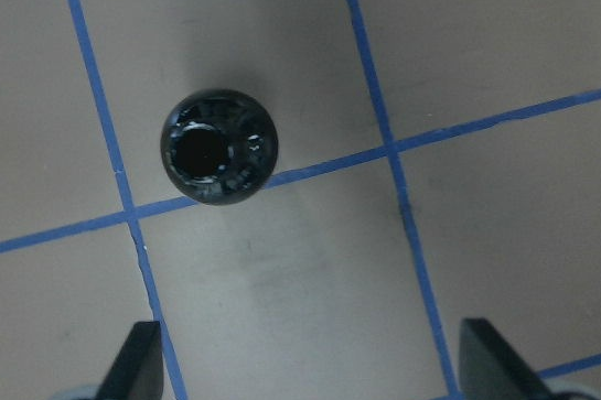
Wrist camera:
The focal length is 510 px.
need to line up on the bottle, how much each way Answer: 4.5 centimetres to the left, 4.9 centimetres up
